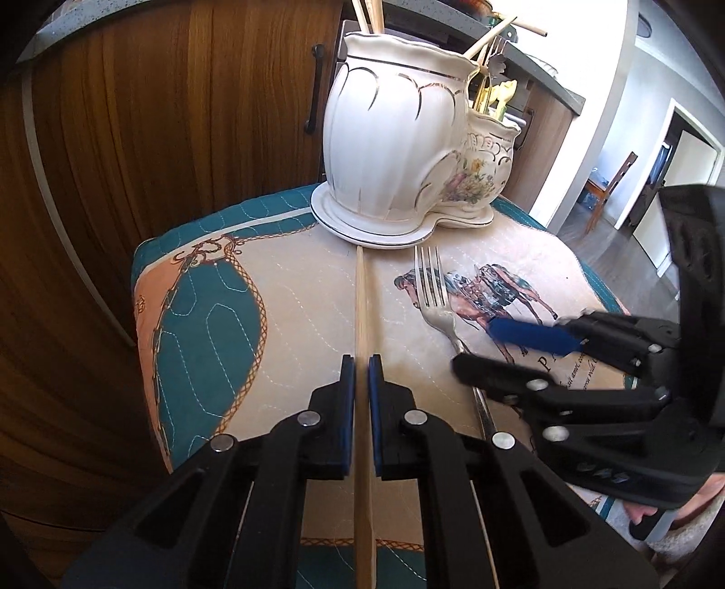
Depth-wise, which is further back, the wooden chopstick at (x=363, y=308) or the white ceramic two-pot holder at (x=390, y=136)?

The wooden chopstick

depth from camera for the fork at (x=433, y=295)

191 mm

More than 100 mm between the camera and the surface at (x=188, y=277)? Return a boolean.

True

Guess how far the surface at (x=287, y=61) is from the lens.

280 mm

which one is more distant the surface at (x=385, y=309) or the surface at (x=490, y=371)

The surface at (x=385, y=309)

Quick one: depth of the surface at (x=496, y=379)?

113 mm

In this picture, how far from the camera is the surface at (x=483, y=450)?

66 mm

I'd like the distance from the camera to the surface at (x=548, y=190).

942 mm

